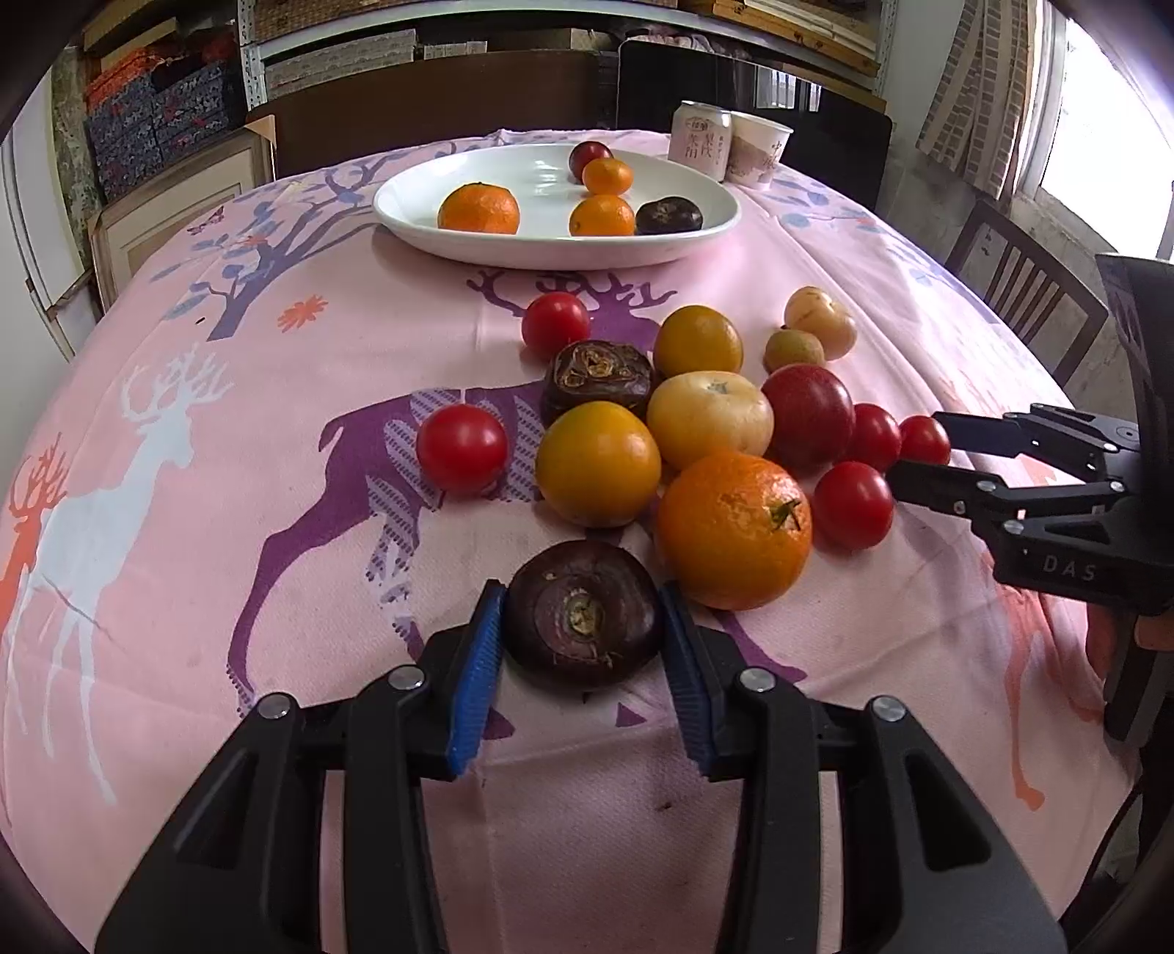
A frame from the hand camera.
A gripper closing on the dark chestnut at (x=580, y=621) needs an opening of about 0.039 m.
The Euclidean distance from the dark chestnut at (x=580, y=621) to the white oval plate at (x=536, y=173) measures 0.387 m.
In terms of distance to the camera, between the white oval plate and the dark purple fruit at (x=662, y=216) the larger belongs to the white oval plate.
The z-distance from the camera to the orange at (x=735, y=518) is 0.106 m.
